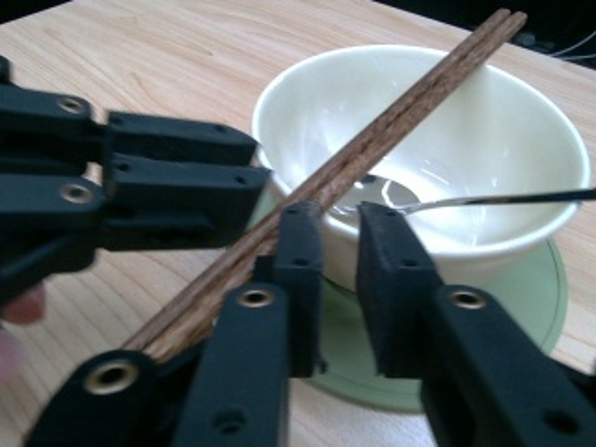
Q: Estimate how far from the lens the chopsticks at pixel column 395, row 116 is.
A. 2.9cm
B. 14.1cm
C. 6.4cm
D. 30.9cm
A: B. 14.1cm
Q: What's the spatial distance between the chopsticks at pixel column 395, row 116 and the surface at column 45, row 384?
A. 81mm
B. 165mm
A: B. 165mm
